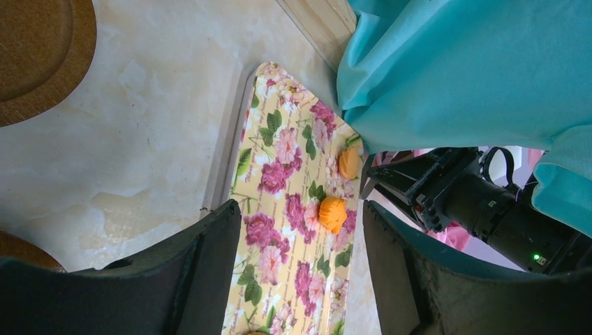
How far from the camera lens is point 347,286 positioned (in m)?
0.36

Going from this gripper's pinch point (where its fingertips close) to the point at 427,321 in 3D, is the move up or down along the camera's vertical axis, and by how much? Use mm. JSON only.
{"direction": "down", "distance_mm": 18}

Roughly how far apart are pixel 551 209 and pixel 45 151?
296 millimetres

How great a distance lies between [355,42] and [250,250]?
0.724 ft

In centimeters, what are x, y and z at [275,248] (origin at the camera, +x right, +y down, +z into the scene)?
(-2.3, 7.2, 27.0)

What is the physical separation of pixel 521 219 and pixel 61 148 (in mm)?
351

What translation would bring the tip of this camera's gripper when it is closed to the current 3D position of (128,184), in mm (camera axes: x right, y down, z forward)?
(-99, -10, 22)

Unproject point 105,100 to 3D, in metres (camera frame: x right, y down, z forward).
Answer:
(-0.106, -0.036, 0.161)

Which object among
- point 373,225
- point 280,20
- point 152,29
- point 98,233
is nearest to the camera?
point 373,225

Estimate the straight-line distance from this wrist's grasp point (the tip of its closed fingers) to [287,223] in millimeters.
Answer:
139

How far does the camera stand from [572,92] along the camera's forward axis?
21.6cm

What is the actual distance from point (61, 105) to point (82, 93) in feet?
0.04

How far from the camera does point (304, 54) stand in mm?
317

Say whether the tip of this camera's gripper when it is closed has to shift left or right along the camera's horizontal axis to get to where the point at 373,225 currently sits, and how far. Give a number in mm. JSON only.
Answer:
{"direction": "right", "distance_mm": 30}

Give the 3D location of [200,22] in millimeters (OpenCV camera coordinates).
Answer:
(-71, -102, 211)

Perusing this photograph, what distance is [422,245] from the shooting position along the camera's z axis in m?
0.09

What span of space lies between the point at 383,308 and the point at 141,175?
0.490ft

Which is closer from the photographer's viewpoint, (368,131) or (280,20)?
(280,20)

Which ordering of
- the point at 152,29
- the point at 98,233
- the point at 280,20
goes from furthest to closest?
the point at 280,20 > the point at 152,29 > the point at 98,233

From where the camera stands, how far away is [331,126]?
353 millimetres

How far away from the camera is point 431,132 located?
282 mm

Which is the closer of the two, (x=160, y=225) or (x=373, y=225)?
(x=373, y=225)

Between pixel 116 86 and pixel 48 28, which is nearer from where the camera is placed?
pixel 48 28

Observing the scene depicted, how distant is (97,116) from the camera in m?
0.16

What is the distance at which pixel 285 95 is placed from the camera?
0.28 metres

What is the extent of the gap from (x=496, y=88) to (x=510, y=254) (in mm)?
153

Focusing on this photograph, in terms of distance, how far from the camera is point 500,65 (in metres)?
0.25
